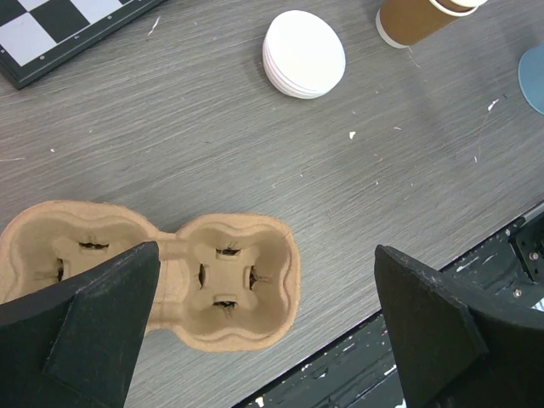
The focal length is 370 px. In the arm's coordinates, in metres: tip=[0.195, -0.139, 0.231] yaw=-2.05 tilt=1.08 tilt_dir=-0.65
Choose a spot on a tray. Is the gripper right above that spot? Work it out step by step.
Tray: at (18, 246)
Where the gripper would land: (204, 262)
Error right in the picture: about -0.129 m
Error up in the picture: about 0.007 m
Picture right, in the arm's axes = (cos(yaw), sin(yaw)) = (cos(-2.05), sin(-2.05)) = (-0.461, -0.887)
Picture up, in the arm's axes = (-sin(yaw), cos(yaw)) = (0.887, -0.461)
Move = error right * picture right + error up * picture up = -0.129 * (-0.461, -0.887) + 0.007 * (0.887, -0.461) = (0.066, 0.111) m
New position = tip + move = (0.195, -0.139) + (0.066, 0.111) = (0.261, -0.028) m
Distance to move = sqrt(0.066^2 + 0.111^2) = 0.129 m
Lined up (within 0.02 m)? 0.129 >= 0.02, so no
